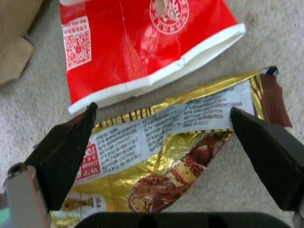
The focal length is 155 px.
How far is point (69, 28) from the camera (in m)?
0.16
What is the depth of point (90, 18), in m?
0.16
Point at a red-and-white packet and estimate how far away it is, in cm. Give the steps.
Position in the image: (142, 47)
Edges: (65, 58), (234, 43)
Span in pixels = √((234 − 65)² + (58 − 43)²) = 170 px
Physical span ≈ 16.6 cm
Depth = focal length × physical span ÷ span in pixels = 155 × 16.6 ÷ 170 = 15.1 cm
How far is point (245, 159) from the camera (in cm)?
15.2
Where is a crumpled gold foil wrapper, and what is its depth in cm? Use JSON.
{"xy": [152, 148], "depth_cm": 14.2}
